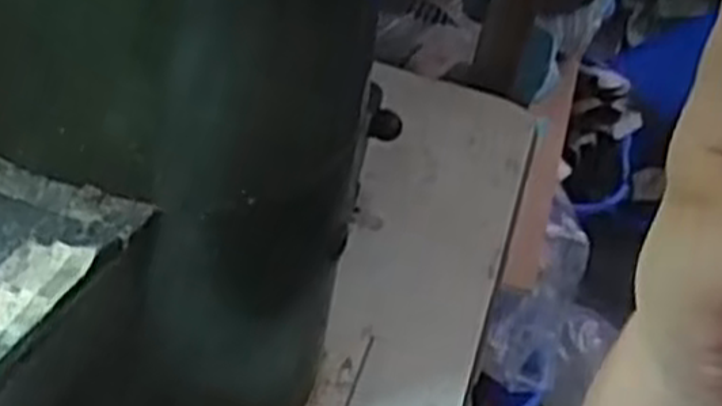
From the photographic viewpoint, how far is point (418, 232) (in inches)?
29.24

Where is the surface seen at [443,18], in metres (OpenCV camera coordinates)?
(0.078, -0.179, 1.031)

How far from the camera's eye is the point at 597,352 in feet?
5.246

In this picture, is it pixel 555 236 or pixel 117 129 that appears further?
pixel 555 236

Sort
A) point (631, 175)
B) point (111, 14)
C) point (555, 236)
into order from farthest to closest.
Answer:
point (631, 175)
point (555, 236)
point (111, 14)

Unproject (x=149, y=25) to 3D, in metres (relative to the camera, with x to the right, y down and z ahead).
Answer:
(-0.078, -0.066, 0.381)

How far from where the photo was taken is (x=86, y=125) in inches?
16.13

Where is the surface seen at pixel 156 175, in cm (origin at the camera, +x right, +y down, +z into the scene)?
(-8.5, -1.1, 42.4)

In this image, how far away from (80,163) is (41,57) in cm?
4.9

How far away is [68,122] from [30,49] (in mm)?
34

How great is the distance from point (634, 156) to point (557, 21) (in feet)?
1.584

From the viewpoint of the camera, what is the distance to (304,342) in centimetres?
58.1

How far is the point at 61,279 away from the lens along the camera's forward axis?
38.6 centimetres

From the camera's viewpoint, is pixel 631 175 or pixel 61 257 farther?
pixel 631 175

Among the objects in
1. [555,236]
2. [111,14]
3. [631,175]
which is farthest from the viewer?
[631,175]

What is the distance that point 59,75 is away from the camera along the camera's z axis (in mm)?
397

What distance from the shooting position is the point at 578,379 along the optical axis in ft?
5.186

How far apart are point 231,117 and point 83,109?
60 millimetres

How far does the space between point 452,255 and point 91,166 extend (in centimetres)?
36.6

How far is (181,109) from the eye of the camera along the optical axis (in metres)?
0.407

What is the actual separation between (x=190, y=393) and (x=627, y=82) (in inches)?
57.94

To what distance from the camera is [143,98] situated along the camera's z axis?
1.315 feet
